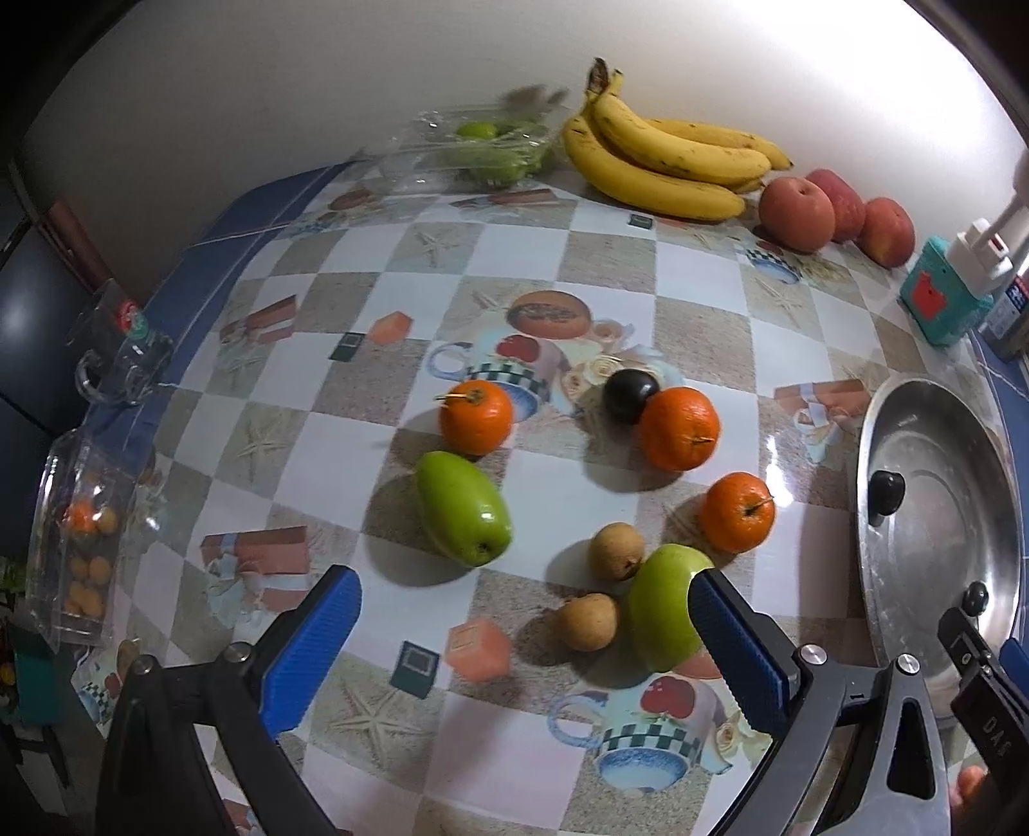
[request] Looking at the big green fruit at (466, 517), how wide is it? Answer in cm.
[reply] 3.4 cm
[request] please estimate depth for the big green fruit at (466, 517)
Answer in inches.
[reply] 6.1 in
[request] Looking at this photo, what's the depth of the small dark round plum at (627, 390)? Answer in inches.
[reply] 7.4 in
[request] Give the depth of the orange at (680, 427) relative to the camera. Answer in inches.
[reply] 6.4 in
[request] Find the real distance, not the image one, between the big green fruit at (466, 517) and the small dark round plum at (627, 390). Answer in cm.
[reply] 9.8 cm
